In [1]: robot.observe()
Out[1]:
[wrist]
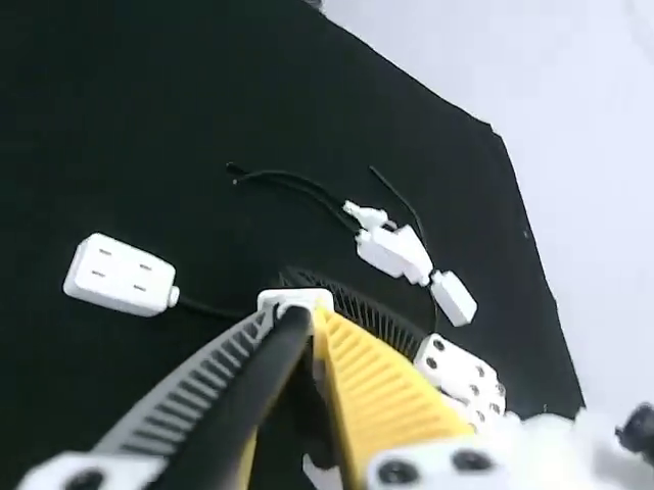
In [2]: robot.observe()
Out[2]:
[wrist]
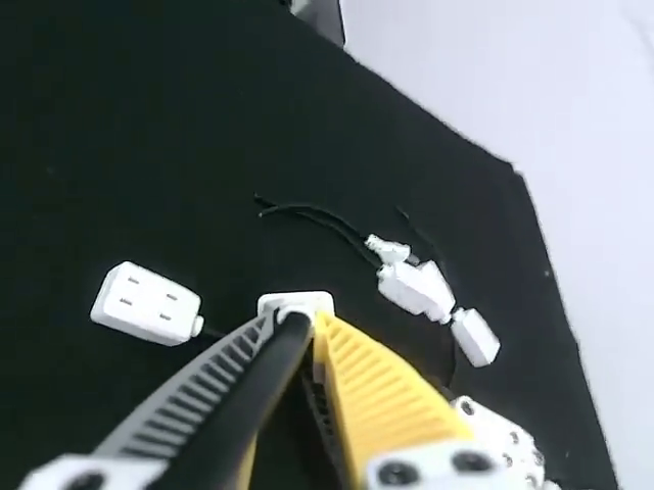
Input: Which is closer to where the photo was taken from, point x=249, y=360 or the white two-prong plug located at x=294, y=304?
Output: Point x=249, y=360
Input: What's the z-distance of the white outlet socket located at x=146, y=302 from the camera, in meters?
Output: 0.247 m
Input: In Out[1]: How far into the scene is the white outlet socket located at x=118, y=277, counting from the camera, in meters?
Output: 0.243 m
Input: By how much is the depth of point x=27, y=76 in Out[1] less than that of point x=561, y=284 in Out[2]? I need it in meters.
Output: 0.442 m
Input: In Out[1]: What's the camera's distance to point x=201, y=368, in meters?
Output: 0.100 m
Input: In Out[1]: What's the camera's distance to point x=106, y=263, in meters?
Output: 0.241 m
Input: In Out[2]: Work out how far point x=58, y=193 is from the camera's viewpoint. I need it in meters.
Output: 0.257 m
